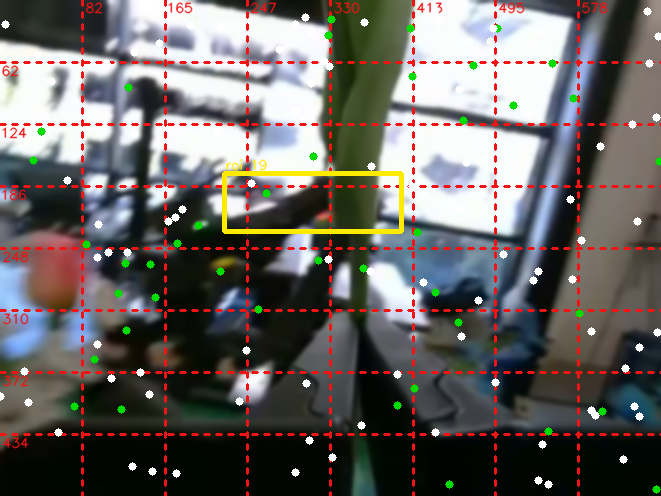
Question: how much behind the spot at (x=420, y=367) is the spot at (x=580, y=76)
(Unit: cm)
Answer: 305

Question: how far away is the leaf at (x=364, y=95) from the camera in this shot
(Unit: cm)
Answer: 10

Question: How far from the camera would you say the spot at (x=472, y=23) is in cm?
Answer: 330

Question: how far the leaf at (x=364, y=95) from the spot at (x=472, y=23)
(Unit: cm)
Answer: 373

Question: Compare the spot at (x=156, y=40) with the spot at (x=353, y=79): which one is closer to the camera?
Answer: spot at (x=353, y=79)

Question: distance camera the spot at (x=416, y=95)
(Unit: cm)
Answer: 340

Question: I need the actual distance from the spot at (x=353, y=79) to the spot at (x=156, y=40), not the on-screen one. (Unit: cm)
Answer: 347

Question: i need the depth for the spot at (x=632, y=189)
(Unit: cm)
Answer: 320

